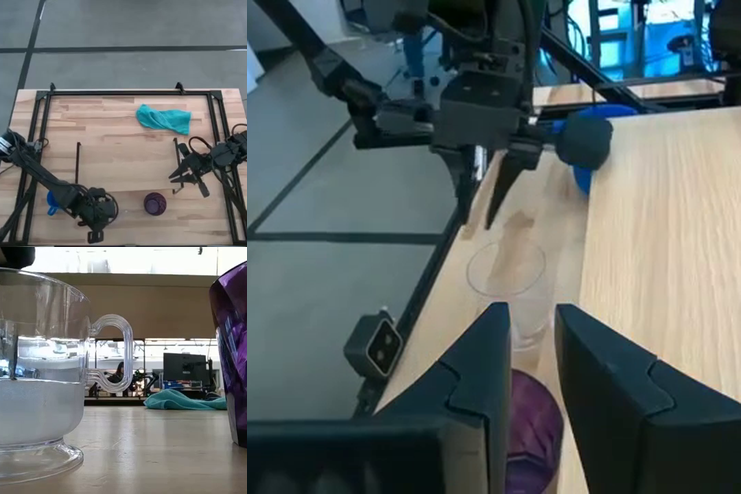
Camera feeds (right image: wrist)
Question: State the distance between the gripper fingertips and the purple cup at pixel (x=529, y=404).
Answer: 181mm.

